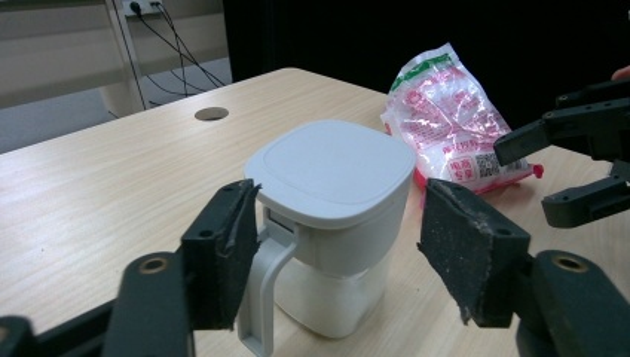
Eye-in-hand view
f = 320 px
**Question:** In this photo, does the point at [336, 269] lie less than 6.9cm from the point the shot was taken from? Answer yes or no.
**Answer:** no

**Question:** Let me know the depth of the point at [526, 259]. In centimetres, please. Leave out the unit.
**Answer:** 7.0

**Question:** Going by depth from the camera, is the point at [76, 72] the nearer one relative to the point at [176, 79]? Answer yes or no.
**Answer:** yes

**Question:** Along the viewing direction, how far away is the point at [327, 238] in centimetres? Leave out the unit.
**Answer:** 15.0

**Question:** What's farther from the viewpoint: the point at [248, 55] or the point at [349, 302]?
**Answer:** point at [248, 55]

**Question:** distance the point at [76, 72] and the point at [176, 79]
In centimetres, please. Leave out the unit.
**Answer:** 43.4

